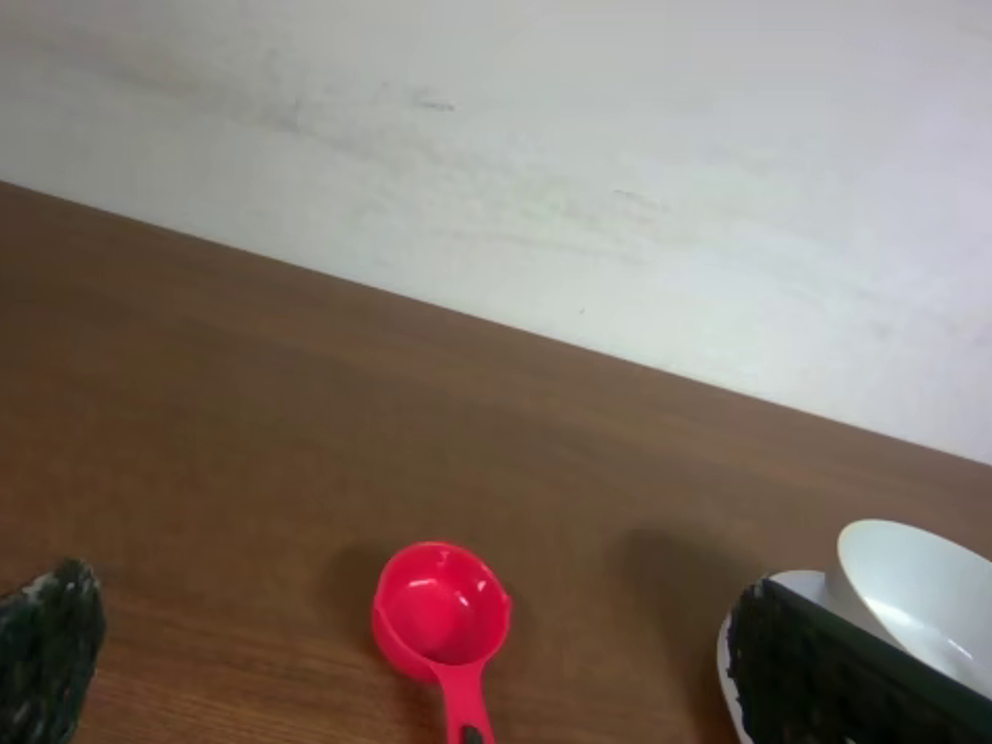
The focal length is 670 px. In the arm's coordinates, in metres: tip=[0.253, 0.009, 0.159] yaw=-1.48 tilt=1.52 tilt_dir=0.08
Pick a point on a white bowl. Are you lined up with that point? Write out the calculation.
White bowl: pixel (912, 587)
Spot straight below the gripper: below the image
Offset right in the image ≈ 0.280 m
Offset up in the image ≈ 0.173 m
Image right, in the arm's axes = (cos(yaw), sin(yaw)) = (cos(-1.48), sin(-1.48)) = (0.091, -0.996)
Image up, in the arm's axes = (-sin(yaw), cos(yaw)) = (0.996, 0.091)
Move = offset right × image right + offset up × image up = 0.280 × (0.091, -0.996) + 0.173 × (0.996, 0.091) = (0.198, -0.263) m
Target = tip + move = (0.253, 0.009) + (0.198, -0.263) = (0.451, -0.254) m
Distance to move = √(0.198² + (-0.263)²) = 0.329 m
Lined up (within 0.02 m)? 0.329 ≥ 0.02, so no
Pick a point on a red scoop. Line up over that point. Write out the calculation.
Red scoop: pixel (439, 602)
Spot straight below the gripper: below the image
Offset right in the image ≈ 0.046 m
Offset up in the image ≈ 0.153 m
Image right, in the arm's axes = (cos(yaw), sin(yaw)) = (cos(-1.48), sin(-1.48)) = (0.091, -0.996)
Image up, in the arm's axes = (-sin(yaw), cos(yaw)) = (0.996, 0.091)
Move = offset right × image right + offset up × image up = 0.046 × (0.091, -0.996) + 0.153 × (0.996, 0.091) = (0.157, -0.032) m
Target = tip + move = (0.253, 0.009) + (0.157, -0.032) = (0.410, -0.023) m
Distance to move = √(0.157² + (-0.032)²) = 0.160 m
Lined up before moving (within 0.02 m)? 0.160 ≥ 0.02, so no
